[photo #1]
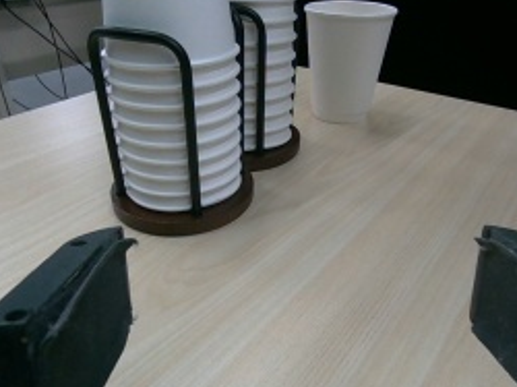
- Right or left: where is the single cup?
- Right
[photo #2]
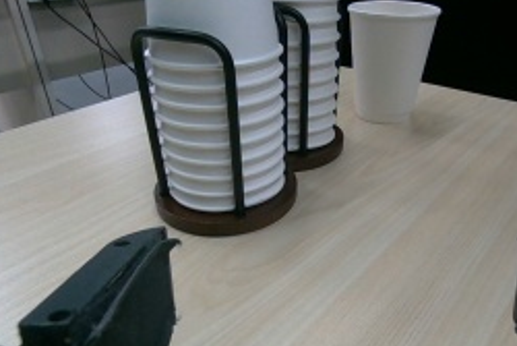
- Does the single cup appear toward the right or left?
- Right
